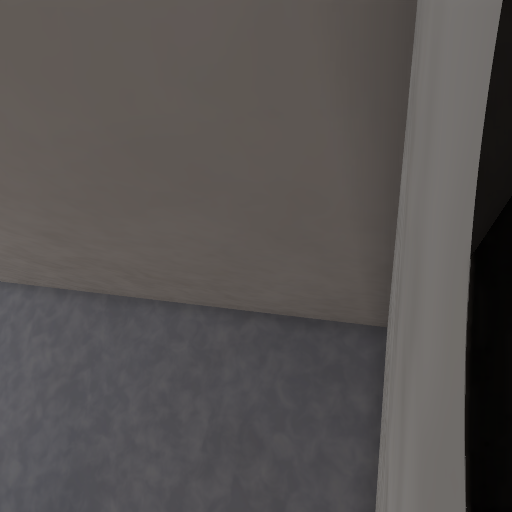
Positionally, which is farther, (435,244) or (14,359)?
(14,359)

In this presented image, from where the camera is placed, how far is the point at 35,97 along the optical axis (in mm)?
235

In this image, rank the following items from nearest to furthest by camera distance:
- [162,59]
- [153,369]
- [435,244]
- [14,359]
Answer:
[435,244], [162,59], [153,369], [14,359]

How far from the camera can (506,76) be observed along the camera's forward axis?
0.536 feet

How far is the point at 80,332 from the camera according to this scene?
1088 mm

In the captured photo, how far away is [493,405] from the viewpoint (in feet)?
0.860

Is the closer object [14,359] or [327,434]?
[327,434]

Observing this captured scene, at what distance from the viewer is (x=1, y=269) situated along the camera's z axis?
0.978 m

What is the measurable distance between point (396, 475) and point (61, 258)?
0.751 metres

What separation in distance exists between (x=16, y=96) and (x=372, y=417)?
81.4cm

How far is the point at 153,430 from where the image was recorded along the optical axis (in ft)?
3.051

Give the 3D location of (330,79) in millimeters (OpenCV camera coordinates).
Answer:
(36, -84, 181)

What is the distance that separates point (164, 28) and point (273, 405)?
32.61 inches

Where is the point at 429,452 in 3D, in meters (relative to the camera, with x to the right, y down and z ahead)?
(0.012, 0.014, 0.027)

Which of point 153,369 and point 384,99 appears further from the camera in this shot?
point 153,369

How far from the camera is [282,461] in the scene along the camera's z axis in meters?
0.822

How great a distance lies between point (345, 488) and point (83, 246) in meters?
0.687

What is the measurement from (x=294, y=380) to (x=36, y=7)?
825 mm

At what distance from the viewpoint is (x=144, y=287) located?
874 mm

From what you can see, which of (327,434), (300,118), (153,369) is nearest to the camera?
(300,118)

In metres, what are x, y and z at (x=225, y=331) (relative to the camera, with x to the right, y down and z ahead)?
(-0.077, 0.191, 0.957)

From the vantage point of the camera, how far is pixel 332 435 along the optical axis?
80.9 cm

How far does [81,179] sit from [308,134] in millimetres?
223
